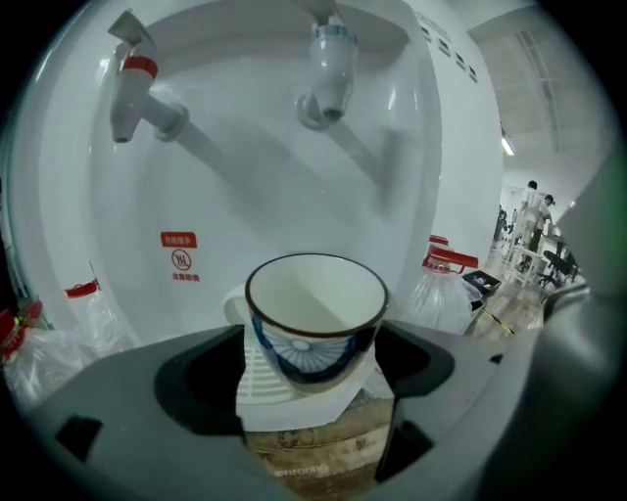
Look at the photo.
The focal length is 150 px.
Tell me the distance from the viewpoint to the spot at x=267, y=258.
The spot at x=267, y=258 sits about 11.2 centimetres away.

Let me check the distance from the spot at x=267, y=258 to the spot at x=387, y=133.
Best guess: 13.7 centimetres.

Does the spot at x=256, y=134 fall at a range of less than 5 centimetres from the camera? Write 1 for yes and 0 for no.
0

